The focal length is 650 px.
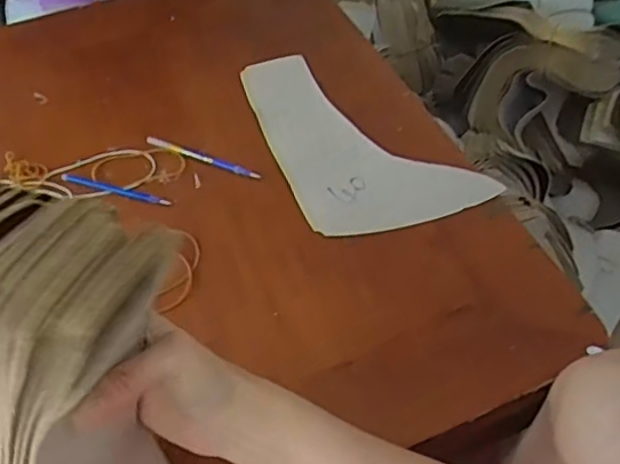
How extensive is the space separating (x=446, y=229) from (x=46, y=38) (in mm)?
509

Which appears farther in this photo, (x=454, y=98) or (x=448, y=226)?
(x=454, y=98)

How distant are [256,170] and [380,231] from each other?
13.0 centimetres

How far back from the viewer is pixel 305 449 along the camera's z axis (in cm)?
34.2

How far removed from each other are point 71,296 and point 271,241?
0.323m

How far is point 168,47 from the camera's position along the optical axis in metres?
0.715

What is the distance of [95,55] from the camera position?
0.720m

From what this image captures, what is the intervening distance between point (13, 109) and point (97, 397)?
0.473m

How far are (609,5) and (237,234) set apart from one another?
94.7 centimetres

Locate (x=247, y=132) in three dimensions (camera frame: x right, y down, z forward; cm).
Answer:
(-6.1, -9.7, 63.1)

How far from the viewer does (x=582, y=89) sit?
0.946m

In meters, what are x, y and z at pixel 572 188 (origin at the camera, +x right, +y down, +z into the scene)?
(0.421, -0.071, 1.038)

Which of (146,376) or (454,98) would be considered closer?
(146,376)

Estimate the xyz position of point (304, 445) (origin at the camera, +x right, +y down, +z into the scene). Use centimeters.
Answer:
(-0.3, 11.3, 34.2)

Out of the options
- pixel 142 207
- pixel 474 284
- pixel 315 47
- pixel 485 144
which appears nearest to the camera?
pixel 474 284

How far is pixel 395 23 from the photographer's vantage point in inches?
43.77

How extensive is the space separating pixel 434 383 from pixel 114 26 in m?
0.546

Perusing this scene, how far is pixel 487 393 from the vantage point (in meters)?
0.470

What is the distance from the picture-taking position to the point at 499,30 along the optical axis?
1.010 meters

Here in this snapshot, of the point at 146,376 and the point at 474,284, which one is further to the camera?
the point at 474,284

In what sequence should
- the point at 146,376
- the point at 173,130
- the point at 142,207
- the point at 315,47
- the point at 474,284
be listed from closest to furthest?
the point at 146,376 < the point at 474,284 < the point at 142,207 < the point at 173,130 < the point at 315,47

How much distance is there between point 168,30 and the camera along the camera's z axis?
0.733 meters

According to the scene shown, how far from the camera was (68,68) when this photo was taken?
0.709m
